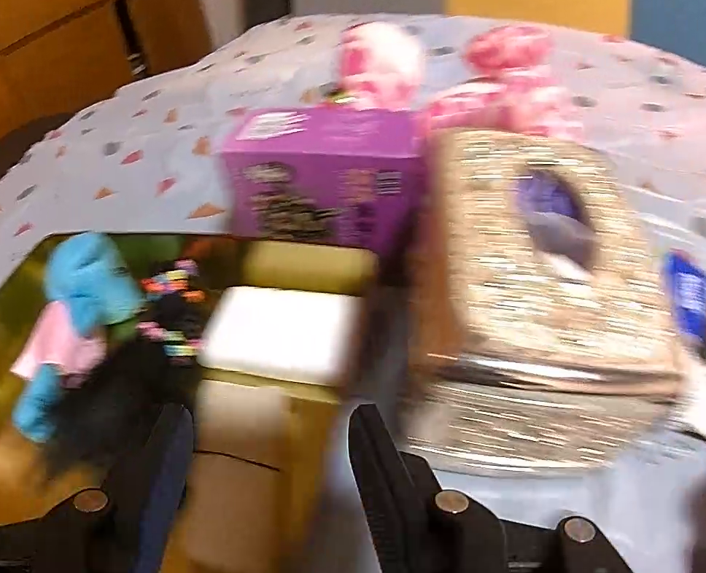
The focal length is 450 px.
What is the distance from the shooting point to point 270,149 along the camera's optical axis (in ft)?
0.813

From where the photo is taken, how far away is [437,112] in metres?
0.316

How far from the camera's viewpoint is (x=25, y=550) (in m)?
0.054

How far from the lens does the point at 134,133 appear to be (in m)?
0.525

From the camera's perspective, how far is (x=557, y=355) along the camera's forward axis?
0.477 ft

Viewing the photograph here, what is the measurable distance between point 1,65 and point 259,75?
68.7 cm

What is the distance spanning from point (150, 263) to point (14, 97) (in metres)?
0.885

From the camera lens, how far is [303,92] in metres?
0.533

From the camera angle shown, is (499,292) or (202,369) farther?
(202,369)

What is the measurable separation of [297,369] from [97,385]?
4.29 inches

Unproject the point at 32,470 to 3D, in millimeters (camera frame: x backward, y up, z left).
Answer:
(-217, -121, 201)

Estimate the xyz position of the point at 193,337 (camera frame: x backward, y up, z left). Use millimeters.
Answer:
(-256, -31, 95)

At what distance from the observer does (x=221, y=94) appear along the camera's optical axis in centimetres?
55.3

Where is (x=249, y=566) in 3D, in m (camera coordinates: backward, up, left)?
(-0.184, -0.137, 0.045)

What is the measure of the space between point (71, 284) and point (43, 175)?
38.2 cm

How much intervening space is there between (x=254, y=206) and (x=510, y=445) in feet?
0.666

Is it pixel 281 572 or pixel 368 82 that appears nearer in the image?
pixel 281 572

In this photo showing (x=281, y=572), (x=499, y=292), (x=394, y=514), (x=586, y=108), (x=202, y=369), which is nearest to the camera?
(x=394, y=514)

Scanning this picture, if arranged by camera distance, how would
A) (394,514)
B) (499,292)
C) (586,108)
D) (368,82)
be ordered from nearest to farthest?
(394,514) → (499,292) → (368,82) → (586,108)

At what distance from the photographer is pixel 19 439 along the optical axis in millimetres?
231

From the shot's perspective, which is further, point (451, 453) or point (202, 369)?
point (202, 369)

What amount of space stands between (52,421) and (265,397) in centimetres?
12.0

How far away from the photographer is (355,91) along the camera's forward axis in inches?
12.66
